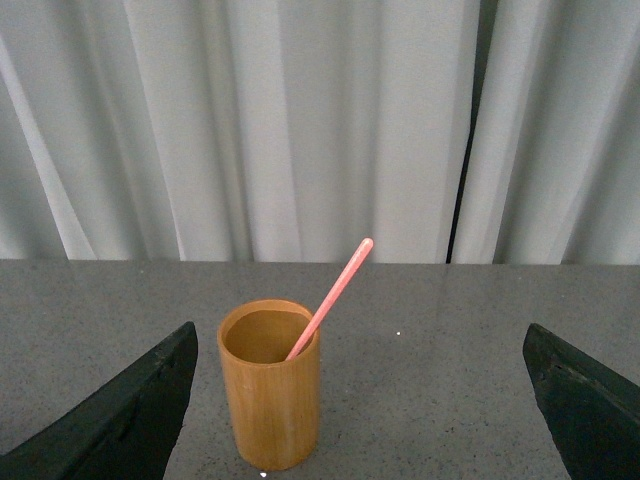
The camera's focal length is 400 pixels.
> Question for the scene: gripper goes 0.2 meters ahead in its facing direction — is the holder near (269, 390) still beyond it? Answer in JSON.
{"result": false}
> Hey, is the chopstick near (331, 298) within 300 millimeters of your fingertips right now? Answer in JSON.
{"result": true}
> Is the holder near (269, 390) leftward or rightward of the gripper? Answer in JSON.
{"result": "left"}
